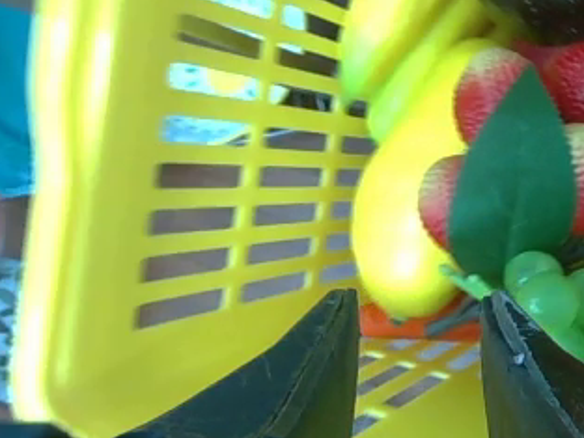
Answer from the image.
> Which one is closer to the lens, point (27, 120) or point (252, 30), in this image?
point (252, 30)
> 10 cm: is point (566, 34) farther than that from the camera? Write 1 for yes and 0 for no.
1
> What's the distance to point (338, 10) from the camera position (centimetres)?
30.1
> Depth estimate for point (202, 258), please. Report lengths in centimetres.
27.4
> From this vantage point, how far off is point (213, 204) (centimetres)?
27.0
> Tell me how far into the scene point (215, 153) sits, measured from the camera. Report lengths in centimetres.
26.5
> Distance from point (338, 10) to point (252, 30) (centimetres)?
5.2
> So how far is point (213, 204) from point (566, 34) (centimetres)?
14.1
